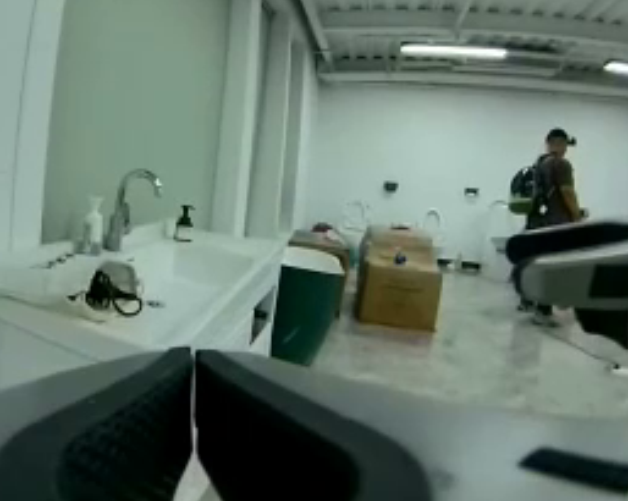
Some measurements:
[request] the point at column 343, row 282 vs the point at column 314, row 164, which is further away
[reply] The point at column 314, row 164, by depth.
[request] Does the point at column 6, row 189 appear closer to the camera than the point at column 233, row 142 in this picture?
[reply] Yes
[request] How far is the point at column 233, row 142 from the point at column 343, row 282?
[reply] I'd say 112cm.
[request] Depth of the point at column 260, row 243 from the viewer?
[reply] It's about 153cm away.
